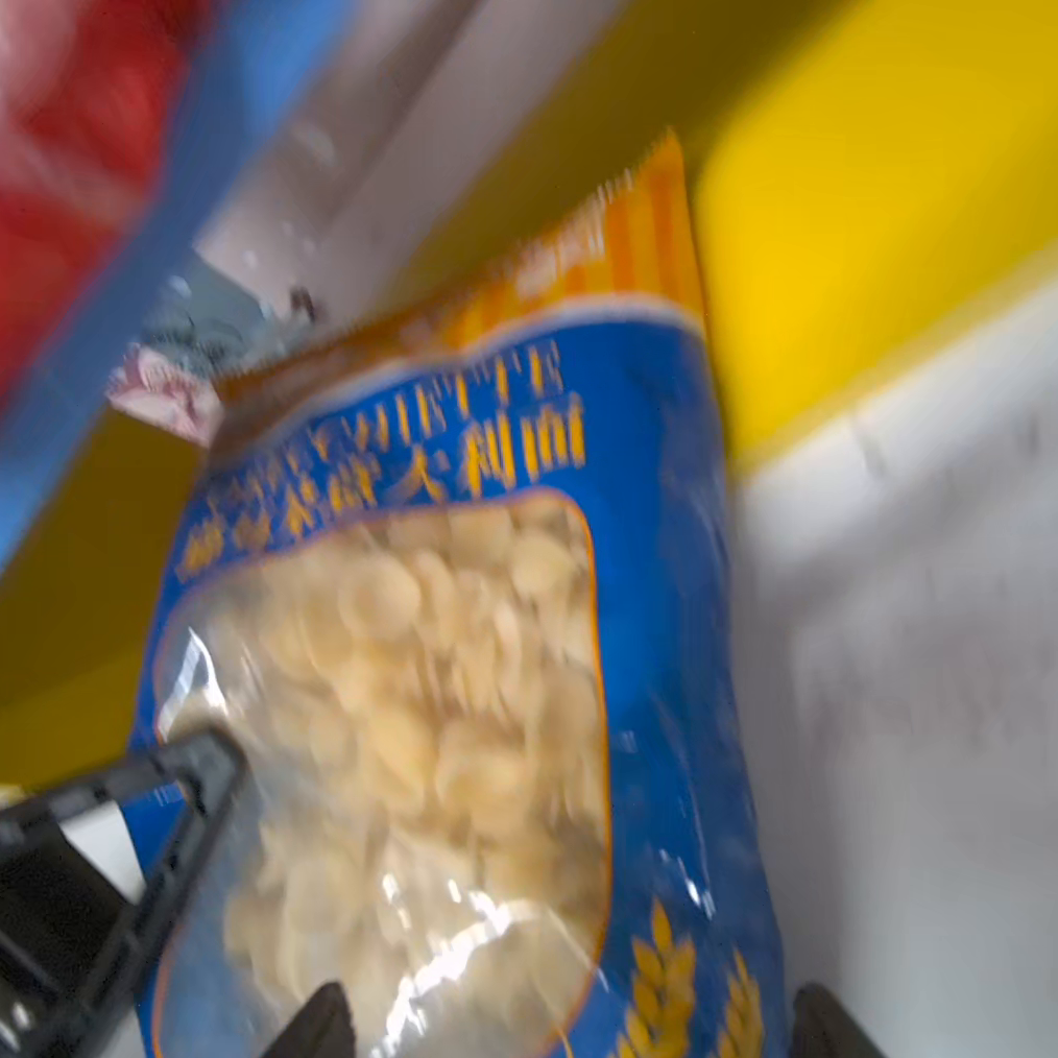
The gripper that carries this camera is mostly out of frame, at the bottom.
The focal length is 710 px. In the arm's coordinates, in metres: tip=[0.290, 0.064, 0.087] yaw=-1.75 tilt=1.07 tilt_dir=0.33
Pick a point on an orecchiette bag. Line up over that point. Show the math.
Orecchiette bag: pixel (447, 593)
Where the gripper would land: (758, 992)
Offset right in the image ≈ -0.052 m
Offset up in the image ≈ 0.080 m
Image right, in the arm's axes = (cos(yaw), sin(yaw)) = (cos(-1.75), sin(-1.75)) = (-0.178, -0.984)
Image up, in the arm's axes = (-sin(yaw), cos(yaw)) = (0.984, -0.178)
Move = offset right × image right + offset up × image up = -0.052 × (-0.178, -0.984) + 0.080 × (0.984, -0.178) = (0.088, 0.037) m
Goal = tip + move = (0.290, 0.064) + (0.088, 0.037) = (0.378, 0.101) m
Distance to move = √(0.088² + 0.037²) = 0.095 m
Lined up before the move (within 0.02 m)? 0.095 ≥ 0.02, so no
